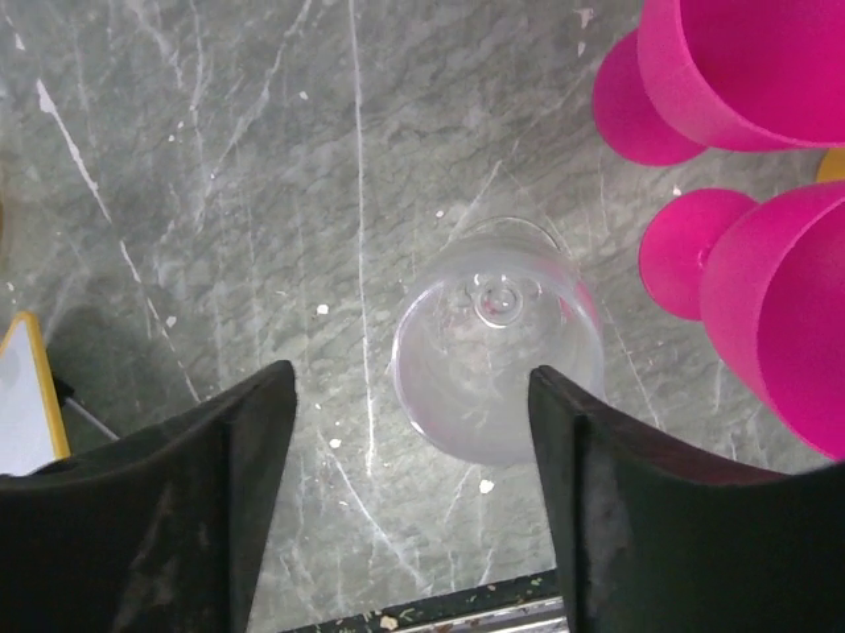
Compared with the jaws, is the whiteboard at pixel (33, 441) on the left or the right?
Aligning the TCP with the whiteboard at pixel (33, 441) requires a shift to the left.

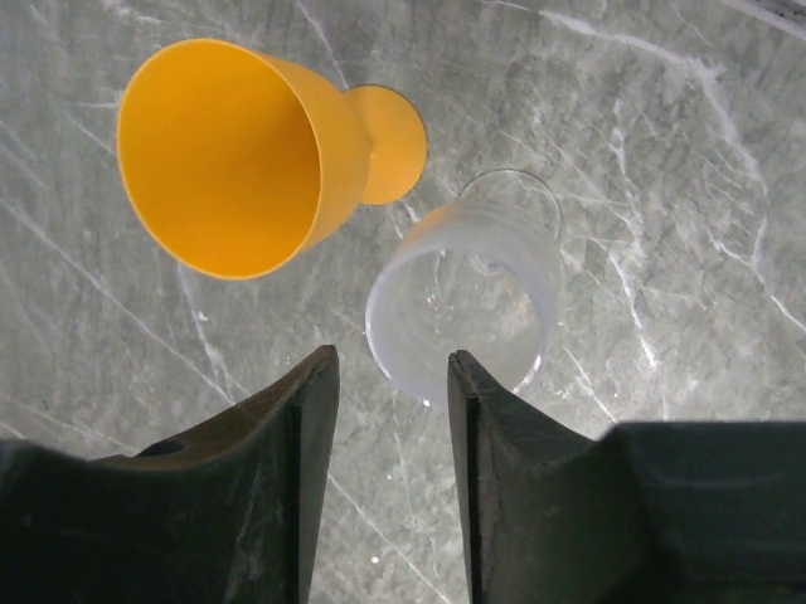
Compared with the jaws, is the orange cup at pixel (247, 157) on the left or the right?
Aligning the TCP with the orange cup at pixel (247, 157) requires a shift to the left.

